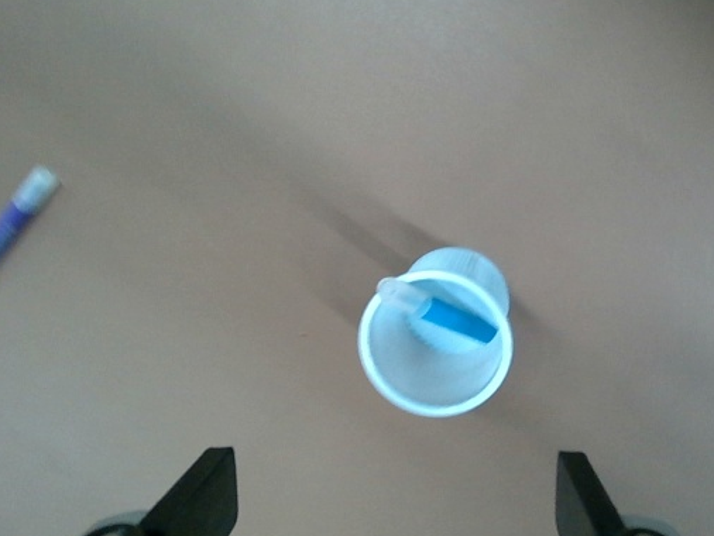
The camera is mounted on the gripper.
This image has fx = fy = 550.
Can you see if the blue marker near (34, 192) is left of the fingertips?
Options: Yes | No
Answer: Yes
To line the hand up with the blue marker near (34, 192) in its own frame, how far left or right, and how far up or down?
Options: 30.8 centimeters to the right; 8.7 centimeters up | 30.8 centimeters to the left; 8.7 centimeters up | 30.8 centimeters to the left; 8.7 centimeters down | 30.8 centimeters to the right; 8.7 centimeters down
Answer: 30.8 centimeters to the left; 8.7 centimeters up
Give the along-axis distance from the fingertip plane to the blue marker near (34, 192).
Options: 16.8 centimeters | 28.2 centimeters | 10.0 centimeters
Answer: 28.2 centimeters
